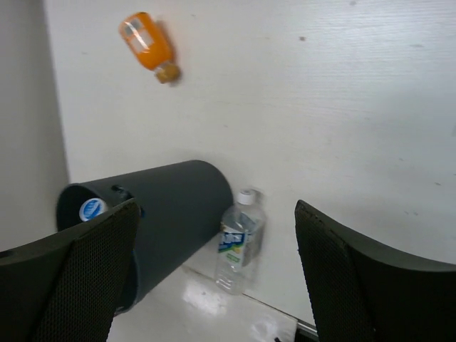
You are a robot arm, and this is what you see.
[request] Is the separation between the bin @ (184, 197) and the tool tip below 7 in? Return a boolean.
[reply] false
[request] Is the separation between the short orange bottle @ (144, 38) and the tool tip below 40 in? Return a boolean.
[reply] true
